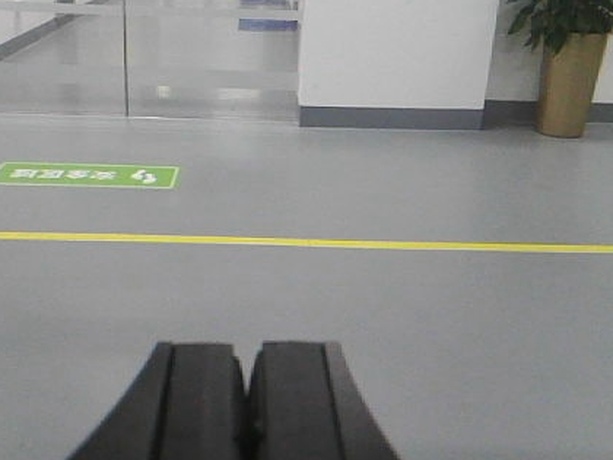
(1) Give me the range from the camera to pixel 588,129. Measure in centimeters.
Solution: 390.2 cm
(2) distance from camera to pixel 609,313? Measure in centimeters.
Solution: 211.5 cm
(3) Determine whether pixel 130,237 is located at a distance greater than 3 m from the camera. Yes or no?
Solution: no
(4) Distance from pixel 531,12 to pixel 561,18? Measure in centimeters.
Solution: 16.9 cm
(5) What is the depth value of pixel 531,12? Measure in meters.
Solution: 3.585 m
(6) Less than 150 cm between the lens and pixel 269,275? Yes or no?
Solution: no
